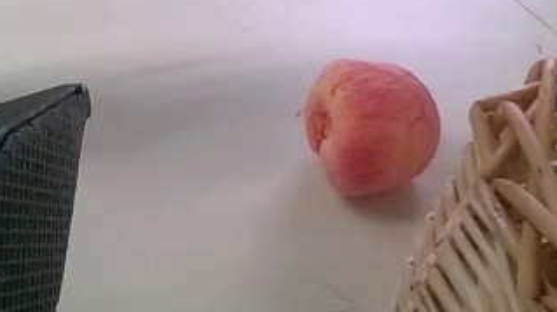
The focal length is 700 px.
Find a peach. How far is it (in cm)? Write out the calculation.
Pixel: (374, 124)
Edges: (304, 128), (440, 128)
Apparent span = 440 - 304 = 136 px
Actual span ~ 5.9 cm
Distance from the camera = focal length * actual span / apparent span = 700 * 5.9 / 136 = 30.4 cm
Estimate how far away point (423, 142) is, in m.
0.29
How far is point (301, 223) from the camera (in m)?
0.29
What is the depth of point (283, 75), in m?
0.38
